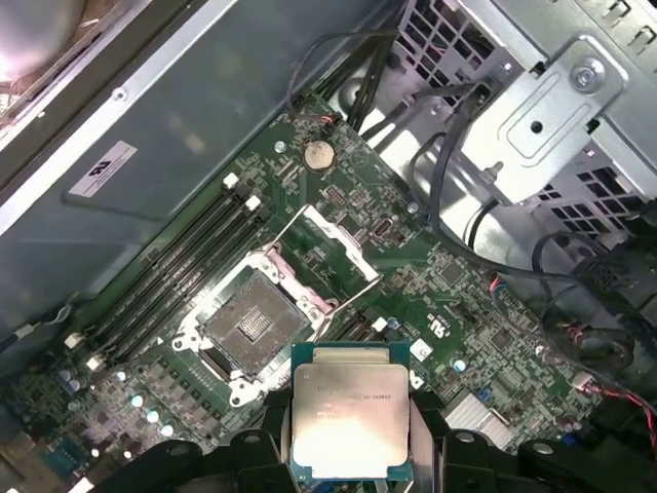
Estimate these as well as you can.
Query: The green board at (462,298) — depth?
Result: I'd estimate 28.7 centimeters.
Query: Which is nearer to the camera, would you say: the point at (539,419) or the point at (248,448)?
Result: Pretty sure it's the point at (248,448).
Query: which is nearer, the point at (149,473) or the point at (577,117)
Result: The closer one is the point at (149,473).
